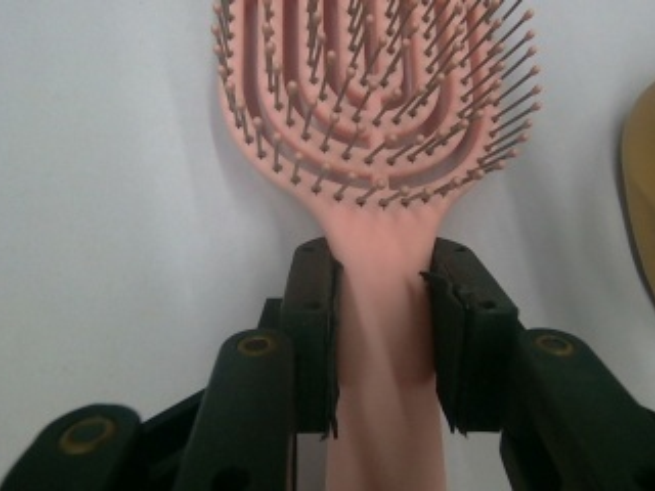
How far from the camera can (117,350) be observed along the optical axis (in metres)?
0.107

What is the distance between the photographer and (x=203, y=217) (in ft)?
0.367

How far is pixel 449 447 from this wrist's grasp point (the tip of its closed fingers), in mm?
49

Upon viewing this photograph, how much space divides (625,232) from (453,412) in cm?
8.9

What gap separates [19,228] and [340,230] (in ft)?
0.259

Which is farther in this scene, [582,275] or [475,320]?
[582,275]

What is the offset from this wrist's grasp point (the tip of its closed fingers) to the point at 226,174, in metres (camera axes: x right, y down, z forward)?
(-0.038, -0.024, 0.001)

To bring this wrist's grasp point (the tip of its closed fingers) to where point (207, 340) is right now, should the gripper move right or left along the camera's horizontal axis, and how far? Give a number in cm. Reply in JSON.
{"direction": "left", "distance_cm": 4.2}

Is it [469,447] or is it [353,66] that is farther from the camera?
[469,447]

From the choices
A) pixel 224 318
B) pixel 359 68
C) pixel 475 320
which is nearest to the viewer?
pixel 475 320

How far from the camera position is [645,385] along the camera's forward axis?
121 mm

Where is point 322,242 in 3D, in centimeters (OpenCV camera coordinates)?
(-0.1, -0.1, 9.2)

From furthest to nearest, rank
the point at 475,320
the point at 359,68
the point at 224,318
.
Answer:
the point at 224,318
the point at 359,68
the point at 475,320

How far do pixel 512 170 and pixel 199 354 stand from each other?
3.79 inches

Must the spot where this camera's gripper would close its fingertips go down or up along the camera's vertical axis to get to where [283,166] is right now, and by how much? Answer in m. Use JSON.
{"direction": "up", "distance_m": 0.022}

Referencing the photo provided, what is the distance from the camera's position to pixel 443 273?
0.264ft

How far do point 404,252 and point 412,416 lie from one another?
0.029 metres

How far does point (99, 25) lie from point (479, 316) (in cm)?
11.4

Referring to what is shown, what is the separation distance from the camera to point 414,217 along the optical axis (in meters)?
0.083

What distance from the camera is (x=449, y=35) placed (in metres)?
0.091

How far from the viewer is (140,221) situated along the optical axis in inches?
4.33

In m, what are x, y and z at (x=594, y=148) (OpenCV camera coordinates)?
(0.078, -0.028, 0.126)

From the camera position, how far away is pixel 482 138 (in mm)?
89

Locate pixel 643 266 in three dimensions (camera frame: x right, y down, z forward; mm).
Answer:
(86, 6, 118)

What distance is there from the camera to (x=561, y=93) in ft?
0.415

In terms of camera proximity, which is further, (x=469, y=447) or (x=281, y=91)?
(x=469, y=447)

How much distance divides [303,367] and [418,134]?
51mm
